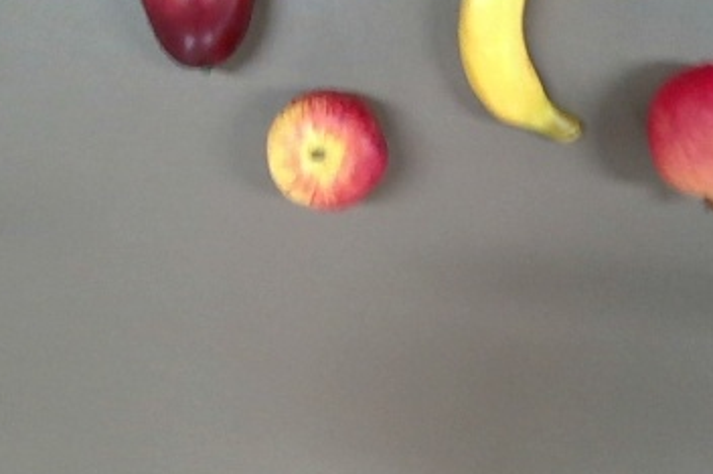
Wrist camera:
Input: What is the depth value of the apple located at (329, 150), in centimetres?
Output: 45 centimetres.
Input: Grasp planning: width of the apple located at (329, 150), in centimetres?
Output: 7 centimetres.
